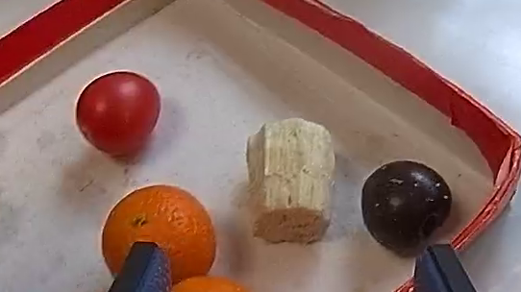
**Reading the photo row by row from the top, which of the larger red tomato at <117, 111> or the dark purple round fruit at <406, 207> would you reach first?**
the larger red tomato

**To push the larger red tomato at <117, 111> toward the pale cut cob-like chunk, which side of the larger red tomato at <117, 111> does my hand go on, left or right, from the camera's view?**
left

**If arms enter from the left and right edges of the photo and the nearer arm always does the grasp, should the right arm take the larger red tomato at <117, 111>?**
no

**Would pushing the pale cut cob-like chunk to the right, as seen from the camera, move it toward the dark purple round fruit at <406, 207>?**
yes

